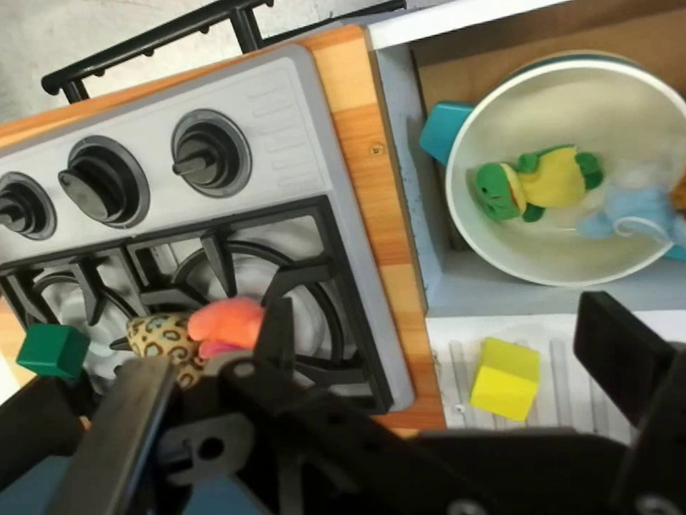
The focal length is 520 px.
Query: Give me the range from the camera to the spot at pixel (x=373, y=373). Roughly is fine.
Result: 30 centimetres.
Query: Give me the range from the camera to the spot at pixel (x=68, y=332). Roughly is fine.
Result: 36 centimetres.
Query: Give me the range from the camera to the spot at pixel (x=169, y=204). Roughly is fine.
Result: 31 centimetres.
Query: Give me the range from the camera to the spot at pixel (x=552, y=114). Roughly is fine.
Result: 31 centimetres.
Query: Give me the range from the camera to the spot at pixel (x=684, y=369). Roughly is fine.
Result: 12 centimetres.
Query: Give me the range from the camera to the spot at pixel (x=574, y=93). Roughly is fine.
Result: 30 centimetres.
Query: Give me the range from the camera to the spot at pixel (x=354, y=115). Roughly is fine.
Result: 27 centimetres.
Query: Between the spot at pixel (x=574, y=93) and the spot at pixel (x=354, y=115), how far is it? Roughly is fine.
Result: 13 centimetres.
